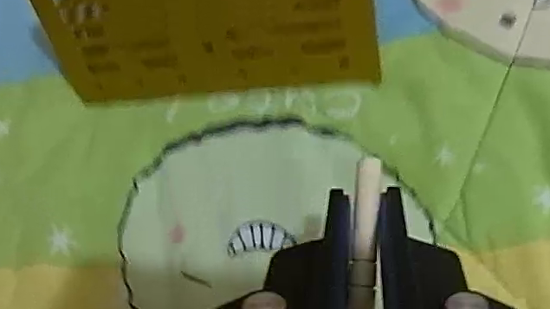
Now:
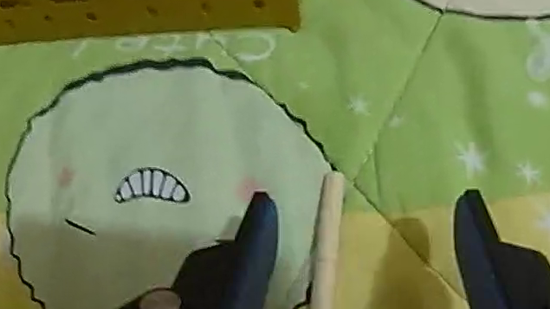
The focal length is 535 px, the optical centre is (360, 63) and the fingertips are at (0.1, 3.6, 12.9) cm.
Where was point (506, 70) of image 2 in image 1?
out of view
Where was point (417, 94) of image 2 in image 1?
[495, 143]
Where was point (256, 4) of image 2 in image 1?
[341, 64]
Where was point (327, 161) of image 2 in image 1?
[421, 208]
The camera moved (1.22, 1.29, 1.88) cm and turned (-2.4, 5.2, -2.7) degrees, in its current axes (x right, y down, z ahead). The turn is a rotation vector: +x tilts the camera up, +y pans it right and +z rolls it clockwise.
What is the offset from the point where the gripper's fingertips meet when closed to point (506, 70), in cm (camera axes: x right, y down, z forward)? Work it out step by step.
Same point in image 1: out of view, so can't triangulate
Depth by eye ≈ 18.7 cm
Right of the camera = (x - centre x) * depth / focal length = (506 - 360) * 18.7 / 535 = 5.1 cm
Down from the camera = (y - centre y) * depth / focal length = (70 - 63) * 18.7 / 535 = 0.2 cm
Offset = (right, down, depth) - fingertips = (5.1, 0.2, 18.7) - (0.1, 3.6, 12.9) = (5.0, -3.4, 5.8) cm
Between the fingers? no
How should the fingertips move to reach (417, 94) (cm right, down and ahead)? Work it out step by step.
Same point in image 1: (495, 143)
Lens distortion: too large to triangulate
Depth by eye ≈ 18.2 cm
Right of the camera = (x - centre x) * depth / focal length = (417 - 360) * 18.2 / 535 = 1.9 cm
Down from the camera = (y - centre y) * depth / focal length = (94 - 63) * 18.2 / 535 = 1.1 cm
Offset = (right, down, depth) - fingertips = (1.9, 1.1, 18.2) - (0.1, 3.6, 12.9) = (1.8, -2.5, 5.3) cm
Between the fingers? no
